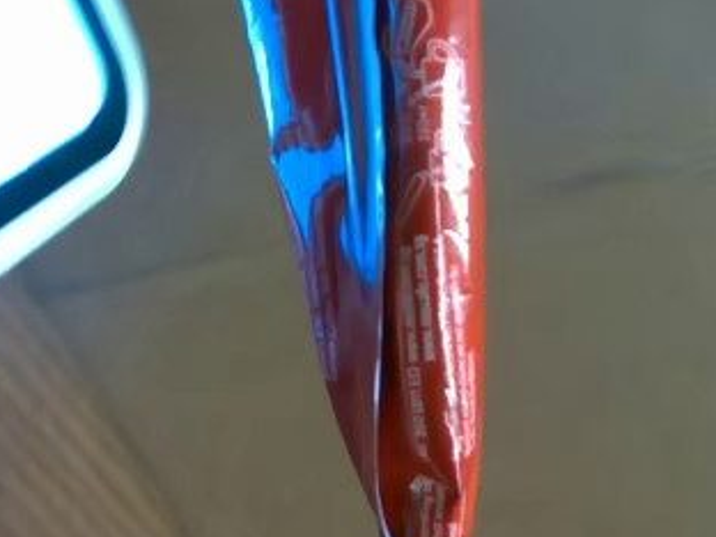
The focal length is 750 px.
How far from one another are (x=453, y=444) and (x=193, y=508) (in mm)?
254

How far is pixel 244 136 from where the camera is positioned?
0.234m

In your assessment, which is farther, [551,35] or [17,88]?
[551,35]

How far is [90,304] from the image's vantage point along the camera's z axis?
26.3cm

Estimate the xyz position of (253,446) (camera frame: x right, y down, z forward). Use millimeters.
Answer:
(-41, 71, 299)

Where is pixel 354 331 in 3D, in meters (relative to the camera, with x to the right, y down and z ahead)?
(0.000, 0.007, 0.078)

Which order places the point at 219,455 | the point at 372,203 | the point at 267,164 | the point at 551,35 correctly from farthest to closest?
the point at 219,455 → the point at 267,164 → the point at 551,35 → the point at 372,203

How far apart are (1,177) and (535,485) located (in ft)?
0.784

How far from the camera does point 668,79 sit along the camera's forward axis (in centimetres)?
21.0

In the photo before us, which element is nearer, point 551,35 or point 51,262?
point 551,35

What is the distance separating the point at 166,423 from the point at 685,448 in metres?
0.203

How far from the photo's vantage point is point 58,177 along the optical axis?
0.136 meters

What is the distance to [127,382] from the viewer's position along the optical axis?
0.277 m

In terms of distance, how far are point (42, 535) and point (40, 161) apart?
5.41 inches

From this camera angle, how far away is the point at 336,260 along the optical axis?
0.260ft

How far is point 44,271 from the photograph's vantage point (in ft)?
0.819

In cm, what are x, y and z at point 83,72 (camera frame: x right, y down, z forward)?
(-4.8, -3.5, 14.0)

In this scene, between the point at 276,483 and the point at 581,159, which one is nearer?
the point at 581,159

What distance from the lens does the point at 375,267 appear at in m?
0.077

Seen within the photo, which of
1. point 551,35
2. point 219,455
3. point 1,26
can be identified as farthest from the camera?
point 219,455

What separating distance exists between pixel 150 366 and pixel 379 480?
21.9 cm

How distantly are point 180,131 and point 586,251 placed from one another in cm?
13.4

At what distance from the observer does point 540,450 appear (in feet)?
0.944
